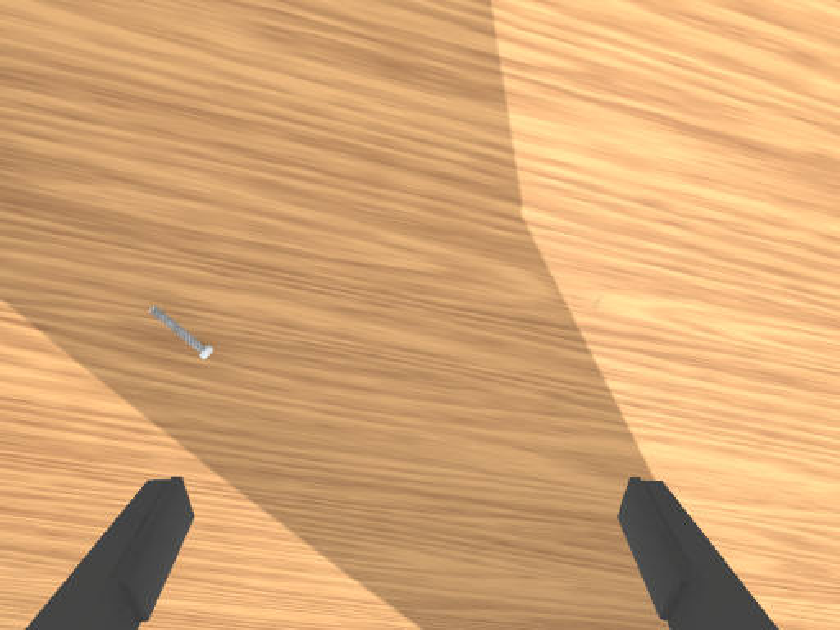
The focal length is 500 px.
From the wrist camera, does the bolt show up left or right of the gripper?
left
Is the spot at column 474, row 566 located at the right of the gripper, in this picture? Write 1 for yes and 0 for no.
1
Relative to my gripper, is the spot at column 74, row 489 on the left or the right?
left
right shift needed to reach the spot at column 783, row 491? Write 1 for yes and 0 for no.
1
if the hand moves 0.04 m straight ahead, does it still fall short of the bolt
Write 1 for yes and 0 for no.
1
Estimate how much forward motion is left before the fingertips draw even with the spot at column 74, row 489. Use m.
0.072 m
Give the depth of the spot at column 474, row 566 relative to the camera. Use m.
0.237 m
